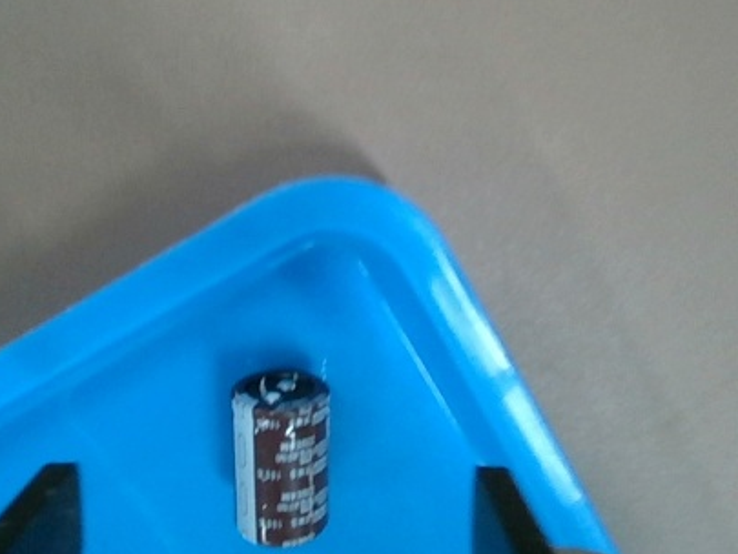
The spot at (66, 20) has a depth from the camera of 196 millimeters.
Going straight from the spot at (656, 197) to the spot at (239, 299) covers 135 millimeters.
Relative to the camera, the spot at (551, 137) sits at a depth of 219 millimeters.
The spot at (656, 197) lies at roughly 227 millimeters from the camera.
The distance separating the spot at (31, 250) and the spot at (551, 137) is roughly 165 millimeters.
